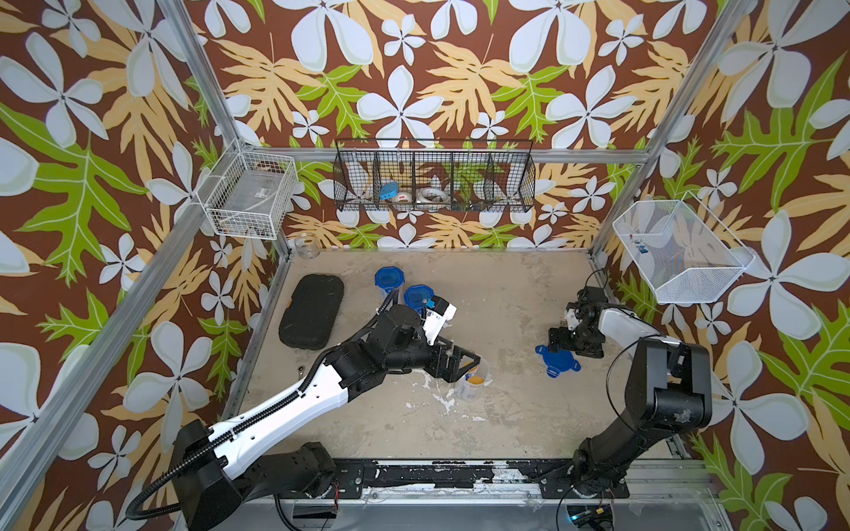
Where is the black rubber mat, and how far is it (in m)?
(307, 320), 0.964 m
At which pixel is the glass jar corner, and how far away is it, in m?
(308, 246), 1.243 m
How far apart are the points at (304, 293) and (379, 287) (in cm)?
25.9
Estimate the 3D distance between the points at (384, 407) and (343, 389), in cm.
41.5
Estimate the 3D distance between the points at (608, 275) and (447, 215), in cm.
63.7
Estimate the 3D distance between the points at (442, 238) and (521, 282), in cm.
33.5
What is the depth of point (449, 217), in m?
1.16
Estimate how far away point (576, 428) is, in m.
0.84
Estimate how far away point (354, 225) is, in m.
1.19
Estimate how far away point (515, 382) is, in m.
0.91
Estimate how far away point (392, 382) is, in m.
0.91
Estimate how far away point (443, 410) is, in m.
0.86
